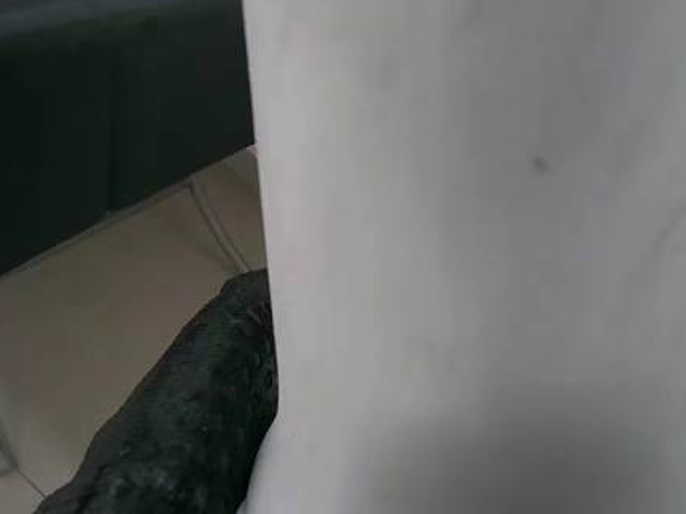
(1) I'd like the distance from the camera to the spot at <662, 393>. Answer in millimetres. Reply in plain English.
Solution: Estimated at 55 millimeters.
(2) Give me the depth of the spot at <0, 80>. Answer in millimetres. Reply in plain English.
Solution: Depth: 235 millimeters.
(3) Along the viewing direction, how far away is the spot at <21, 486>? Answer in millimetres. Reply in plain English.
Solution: It's about 818 millimeters away.
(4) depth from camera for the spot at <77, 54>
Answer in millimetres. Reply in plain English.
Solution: 256 millimeters.
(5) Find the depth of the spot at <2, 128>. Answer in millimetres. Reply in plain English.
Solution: About 242 millimeters.
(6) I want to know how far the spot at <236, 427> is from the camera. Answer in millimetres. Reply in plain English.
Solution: 66 millimeters or so.
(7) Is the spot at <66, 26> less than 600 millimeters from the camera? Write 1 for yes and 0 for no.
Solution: 1
